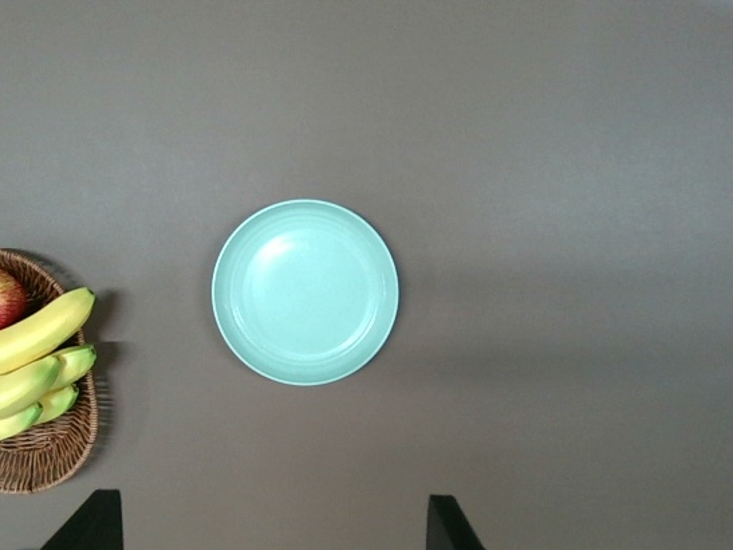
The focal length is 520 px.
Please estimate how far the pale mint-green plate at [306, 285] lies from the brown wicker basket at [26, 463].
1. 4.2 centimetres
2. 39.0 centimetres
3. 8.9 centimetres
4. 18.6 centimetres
2

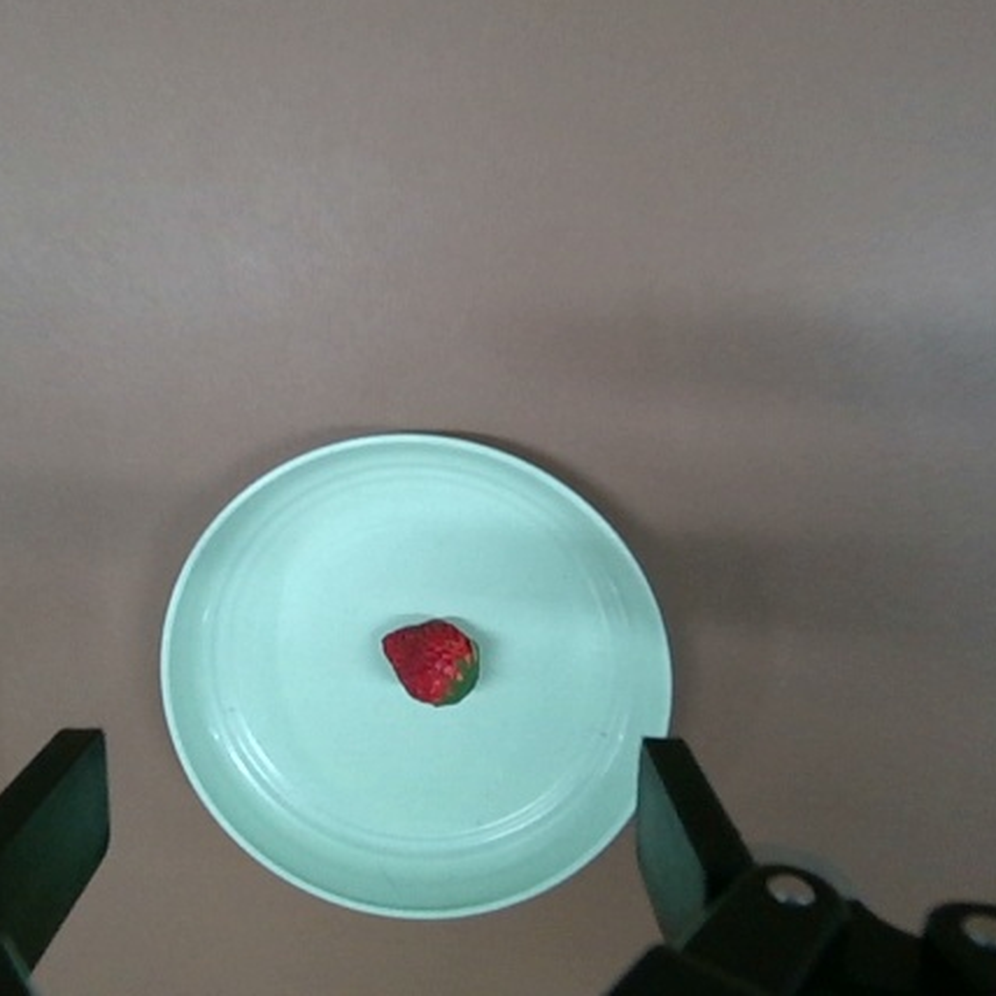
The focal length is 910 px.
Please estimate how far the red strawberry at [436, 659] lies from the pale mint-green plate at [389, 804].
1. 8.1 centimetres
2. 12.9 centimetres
1

